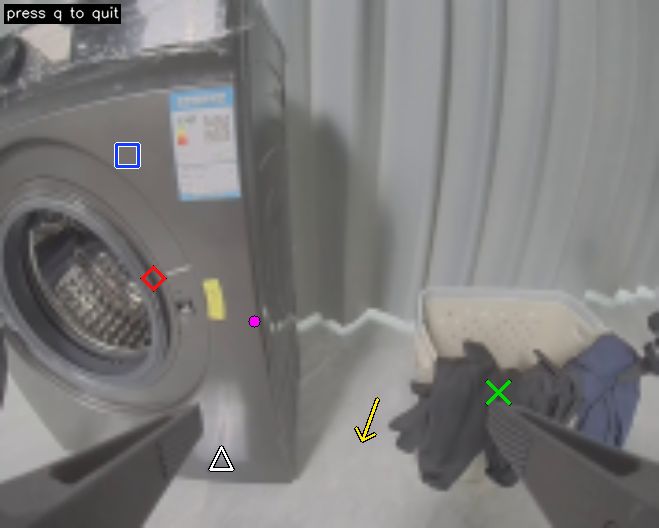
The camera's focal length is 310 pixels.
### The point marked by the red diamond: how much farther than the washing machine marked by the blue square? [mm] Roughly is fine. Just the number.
76

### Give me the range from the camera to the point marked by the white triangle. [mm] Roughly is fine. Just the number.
513

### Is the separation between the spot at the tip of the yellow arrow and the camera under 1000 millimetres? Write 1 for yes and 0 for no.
1

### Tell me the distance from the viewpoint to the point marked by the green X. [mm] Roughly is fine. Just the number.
383

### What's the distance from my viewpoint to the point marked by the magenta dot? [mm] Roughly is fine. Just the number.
372

